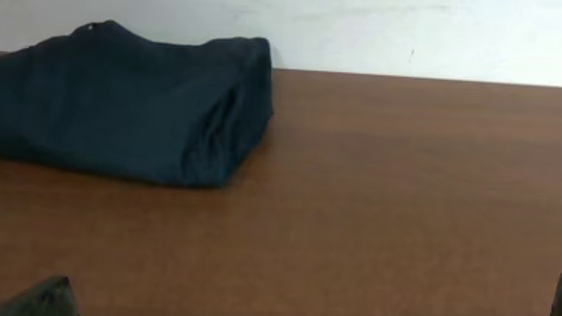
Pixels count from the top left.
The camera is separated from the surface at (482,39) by 58.5 centimetres.
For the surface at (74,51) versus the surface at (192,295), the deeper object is the surface at (74,51).
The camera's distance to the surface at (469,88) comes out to 59.2 centimetres.
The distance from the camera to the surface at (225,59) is 52.7 centimetres.
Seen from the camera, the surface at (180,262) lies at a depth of 34.0 centimetres.
